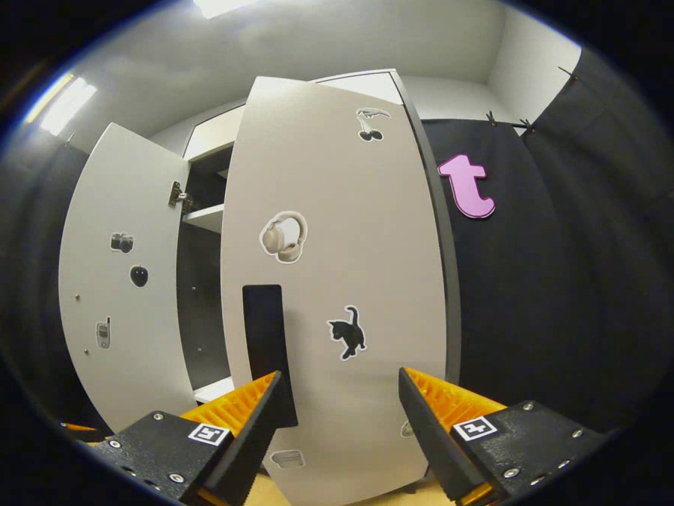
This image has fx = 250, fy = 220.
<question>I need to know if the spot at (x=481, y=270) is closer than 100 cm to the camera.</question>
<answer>Yep</answer>
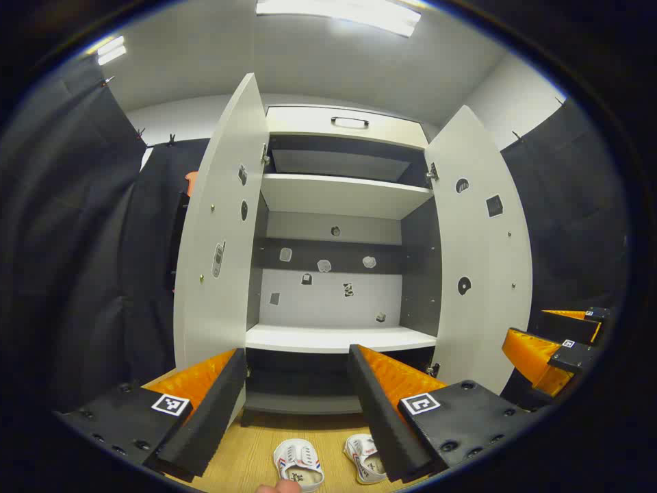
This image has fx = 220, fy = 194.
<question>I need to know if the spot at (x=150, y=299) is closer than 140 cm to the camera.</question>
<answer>Yep</answer>
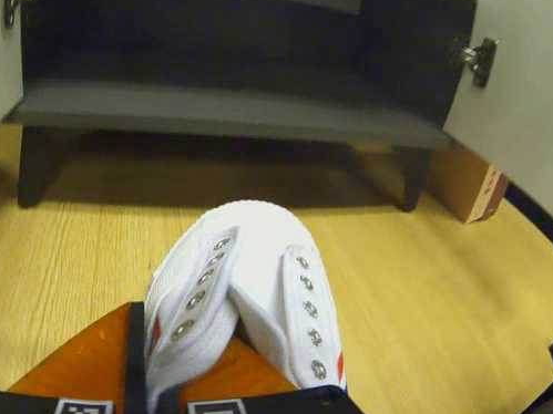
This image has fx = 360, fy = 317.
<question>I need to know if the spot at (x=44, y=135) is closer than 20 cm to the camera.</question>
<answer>Nope</answer>
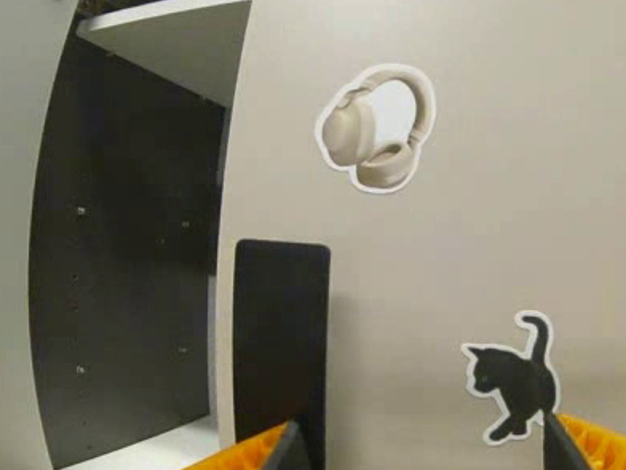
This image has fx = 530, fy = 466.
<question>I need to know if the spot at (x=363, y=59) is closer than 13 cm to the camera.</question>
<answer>Nope</answer>
